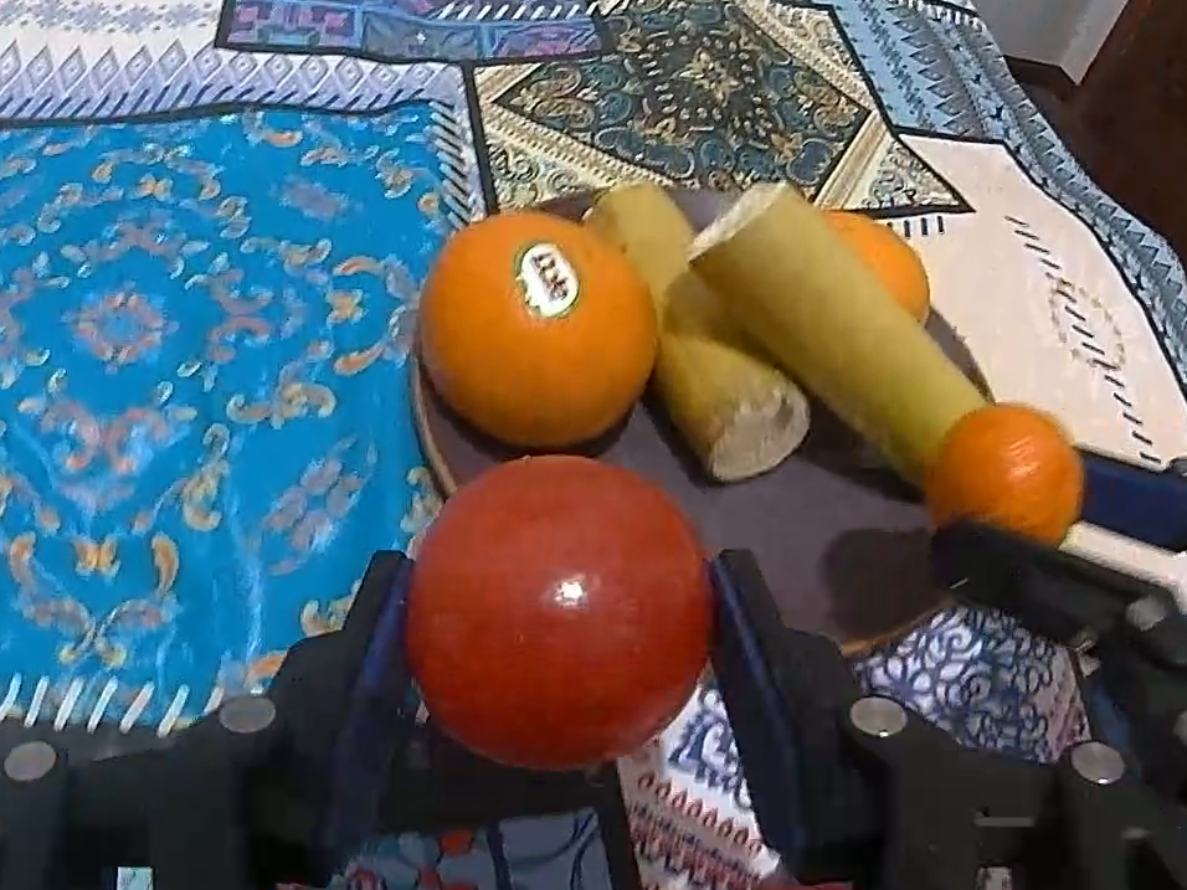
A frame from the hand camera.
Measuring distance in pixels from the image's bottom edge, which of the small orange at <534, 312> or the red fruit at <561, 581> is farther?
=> the small orange
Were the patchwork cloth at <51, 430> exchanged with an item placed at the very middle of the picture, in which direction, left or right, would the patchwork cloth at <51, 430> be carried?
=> right
